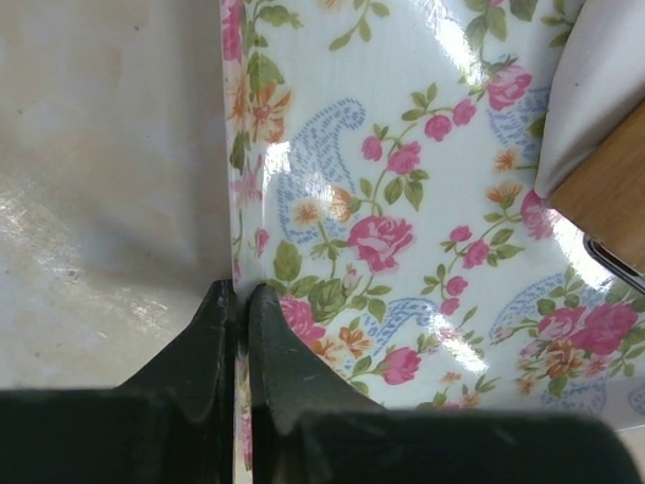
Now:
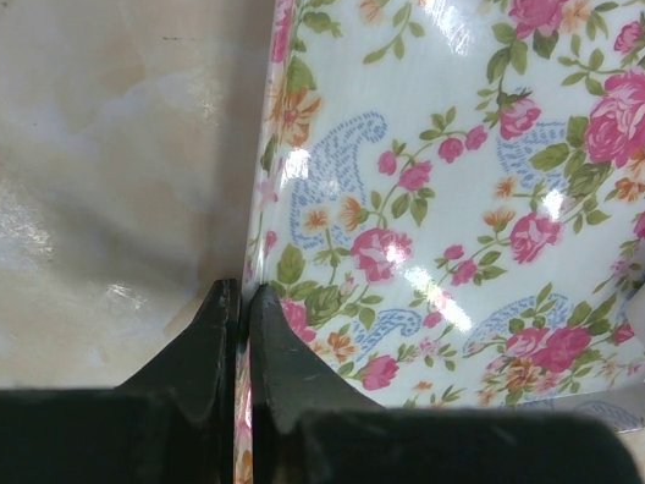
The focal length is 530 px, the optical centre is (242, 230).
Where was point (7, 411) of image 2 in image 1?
on the gripper
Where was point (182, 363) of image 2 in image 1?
on the gripper
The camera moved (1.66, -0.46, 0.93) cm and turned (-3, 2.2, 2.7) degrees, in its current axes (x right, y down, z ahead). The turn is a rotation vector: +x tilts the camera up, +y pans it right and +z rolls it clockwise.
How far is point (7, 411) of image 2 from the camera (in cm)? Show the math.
In image 1: it moves with the camera, so can't triangulate
Depth by eye ≈ 3.4 cm
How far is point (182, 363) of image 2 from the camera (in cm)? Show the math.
In image 1: it moves with the camera, so can't triangulate
Depth by eye ≈ 8.8 cm
